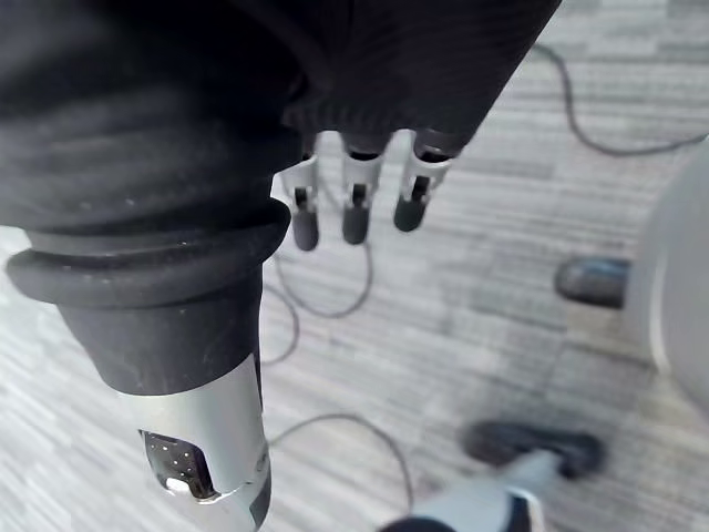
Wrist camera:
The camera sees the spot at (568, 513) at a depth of 50.9 cm.
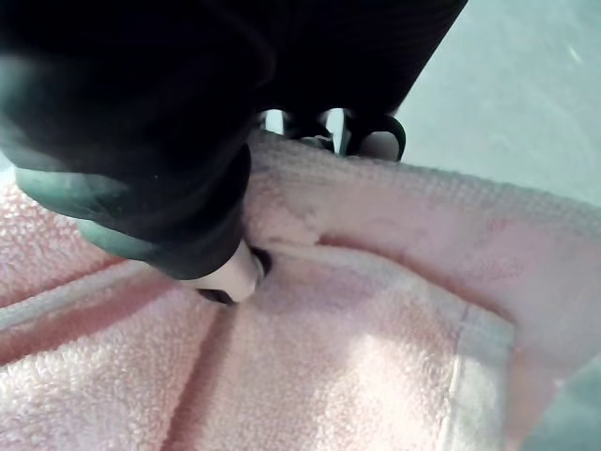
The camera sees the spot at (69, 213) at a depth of 6.7 cm.
